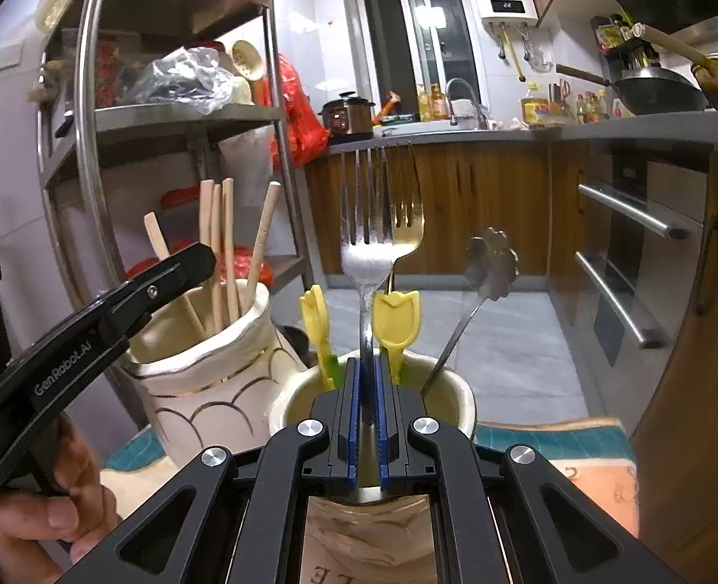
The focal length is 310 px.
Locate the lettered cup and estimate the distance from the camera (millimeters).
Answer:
[449, 391], 119 millimeters

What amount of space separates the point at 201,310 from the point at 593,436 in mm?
300

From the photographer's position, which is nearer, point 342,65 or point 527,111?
point 527,111

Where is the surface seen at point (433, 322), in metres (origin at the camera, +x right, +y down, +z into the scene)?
(0.322, 0.133, 1.328)

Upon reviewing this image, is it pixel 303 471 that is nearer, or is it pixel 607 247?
pixel 303 471

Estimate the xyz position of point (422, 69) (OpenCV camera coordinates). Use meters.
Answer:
(0.410, -1.474, 1.659)

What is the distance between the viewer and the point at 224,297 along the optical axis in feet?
0.517

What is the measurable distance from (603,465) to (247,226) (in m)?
1.234

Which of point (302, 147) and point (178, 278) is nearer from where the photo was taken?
point (178, 278)

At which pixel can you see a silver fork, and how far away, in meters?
(367, 264), 0.135 meters

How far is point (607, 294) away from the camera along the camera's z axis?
0.546 m

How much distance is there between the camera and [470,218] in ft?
4.457

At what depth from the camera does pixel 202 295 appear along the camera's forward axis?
15.8 cm

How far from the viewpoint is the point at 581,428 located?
0.198 m

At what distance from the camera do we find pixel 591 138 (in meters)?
0.581

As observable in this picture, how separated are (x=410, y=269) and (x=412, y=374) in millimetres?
1471

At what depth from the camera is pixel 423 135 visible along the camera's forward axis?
1249 mm

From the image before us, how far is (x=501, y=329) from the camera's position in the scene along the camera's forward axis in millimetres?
1187

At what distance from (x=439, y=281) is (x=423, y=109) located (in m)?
1.116
